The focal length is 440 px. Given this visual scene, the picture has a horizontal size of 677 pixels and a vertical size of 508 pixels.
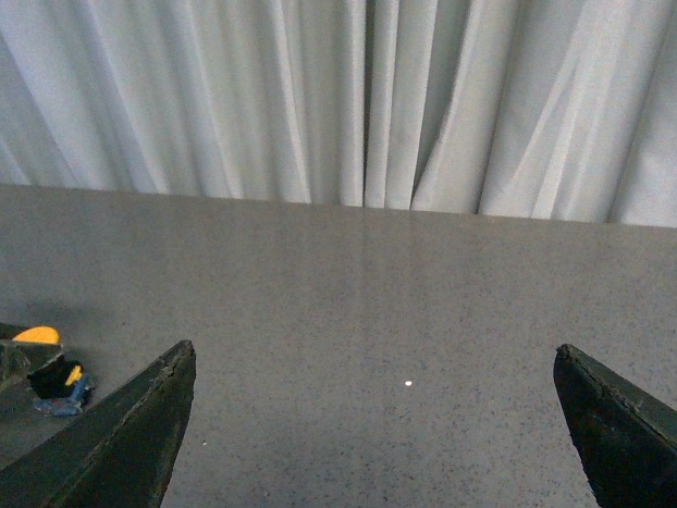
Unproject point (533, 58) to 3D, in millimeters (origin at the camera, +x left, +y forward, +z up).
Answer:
(-232, 512, 233)

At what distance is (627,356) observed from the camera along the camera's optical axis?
403mm

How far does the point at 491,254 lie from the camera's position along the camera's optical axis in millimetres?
565

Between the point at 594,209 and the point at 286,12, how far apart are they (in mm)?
516

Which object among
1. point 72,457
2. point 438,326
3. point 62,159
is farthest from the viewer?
point 62,159

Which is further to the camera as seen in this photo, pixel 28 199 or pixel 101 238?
pixel 28 199

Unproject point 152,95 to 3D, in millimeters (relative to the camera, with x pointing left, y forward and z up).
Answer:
(294, 685, 252)

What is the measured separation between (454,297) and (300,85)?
369 mm

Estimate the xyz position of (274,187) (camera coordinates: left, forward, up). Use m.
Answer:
(0.107, 0.729, 0.111)

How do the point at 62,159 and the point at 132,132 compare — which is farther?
the point at 62,159

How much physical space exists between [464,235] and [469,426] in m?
0.32

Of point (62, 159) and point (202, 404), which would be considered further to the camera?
point (62, 159)

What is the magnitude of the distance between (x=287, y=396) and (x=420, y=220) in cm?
36.7

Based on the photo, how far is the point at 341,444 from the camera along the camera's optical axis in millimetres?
335

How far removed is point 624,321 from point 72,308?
23.62 inches

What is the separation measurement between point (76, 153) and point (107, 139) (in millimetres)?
60

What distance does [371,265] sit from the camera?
551 millimetres

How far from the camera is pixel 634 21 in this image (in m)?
0.49

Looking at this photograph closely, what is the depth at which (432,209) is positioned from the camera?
675mm

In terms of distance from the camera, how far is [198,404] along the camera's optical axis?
1.216 ft

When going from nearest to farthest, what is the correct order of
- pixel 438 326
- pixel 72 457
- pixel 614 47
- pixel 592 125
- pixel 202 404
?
pixel 72 457 < pixel 202 404 < pixel 438 326 < pixel 614 47 < pixel 592 125

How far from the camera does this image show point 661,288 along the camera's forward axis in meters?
0.49

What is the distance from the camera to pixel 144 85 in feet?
2.21
